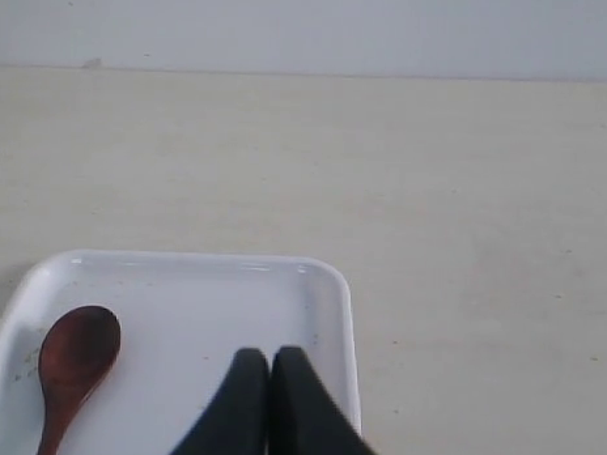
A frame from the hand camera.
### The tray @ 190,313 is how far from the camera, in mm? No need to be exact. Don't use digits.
three hundred ninety-four millimetres

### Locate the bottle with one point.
no bottle visible

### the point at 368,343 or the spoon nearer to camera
the spoon

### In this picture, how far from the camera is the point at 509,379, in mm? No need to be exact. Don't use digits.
three hundred sixty-three millimetres

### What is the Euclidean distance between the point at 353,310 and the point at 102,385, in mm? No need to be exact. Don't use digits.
one hundred fifty-four millimetres

